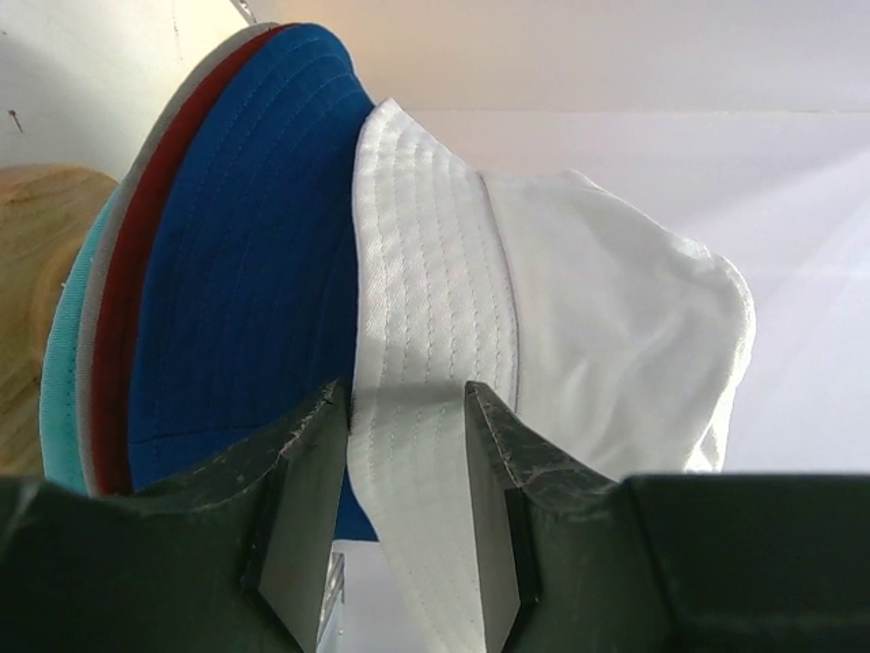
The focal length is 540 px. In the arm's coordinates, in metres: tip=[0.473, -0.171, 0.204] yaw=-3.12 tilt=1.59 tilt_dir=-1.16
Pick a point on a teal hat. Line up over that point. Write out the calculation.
Teal hat: at (59, 395)
Spot straight below the gripper: (397, 391)
Error right in the image ≈ -0.004 m
Error up in the image ≈ -0.002 m
Image right, in the arm's axes = (cos(yaw), sin(yaw)) = (cos(-3.12), sin(-3.12)) = (-1.000, -0.022)
Image up, in the arm's axes = (-sin(yaw), cos(yaw)) = (0.022, -1.000)
Move = error right × image right + error up × image up = -0.004 × (-1.000, -0.022) + (-0.002) × (0.022, -1.000) = (0.004, 0.002) m
Target = tip + move = (0.473, -0.171) + (0.004, 0.002) = (0.477, -0.169) m
Length of the move = √(0.004² + 0.002²) = 0.004 m
Lined up before moving (within 0.02 m)? 0.004 < 0.02, so yes
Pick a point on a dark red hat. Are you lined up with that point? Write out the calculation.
Dark red hat: at (133, 286)
Spot straight below the gripper: (397, 391)
Error right in the image ≈ -0.031 m
Error up in the image ≈ 0.010 m
Image right, in the arm's axes = (cos(yaw), sin(yaw)) = (cos(-3.12), sin(-3.12)) = (-1.000, -0.022)
Image up, in the arm's axes = (-sin(yaw), cos(yaw)) = (0.022, -1.000)
Move = error right × image right + error up × image up = -0.031 × (-1.000, -0.022) + 0.010 × (0.022, -1.000) = (0.031, -0.009) m
Target = tip + move = (0.473, -0.171) + (0.031, -0.009) = (0.504, -0.180) m
Length of the move = √(0.031² + (-0.009)²) = 0.032 m
Lined up (within 0.02 m)? 0.032 ≥ 0.02, so no
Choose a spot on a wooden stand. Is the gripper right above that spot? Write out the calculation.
Wooden stand: at (34, 245)
Spot straight below the gripper: (397, 391)
Error right in the image ≈ -0.020 m
Error up in the image ≈ 0.085 m
Image right, in the arm's axes = (cos(yaw), sin(yaw)) = (cos(-3.12), sin(-3.12)) = (-1.000, -0.022)
Image up, in the arm's axes = (-sin(yaw), cos(yaw)) = (0.022, -1.000)
Move = error right × image right + error up × image up = -0.020 × (-1.000, -0.022) + 0.085 × (0.022, -1.000) = (0.022, -0.085) m
Target = tip + move = (0.473, -0.171) + (0.022, -0.085) = (0.495, -0.256) m
Length of the move = √(0.022² + (-0.085)²) = 0.088 m
Lined up (within 0.02 m)? 0.088 ≥ 0.02, so no
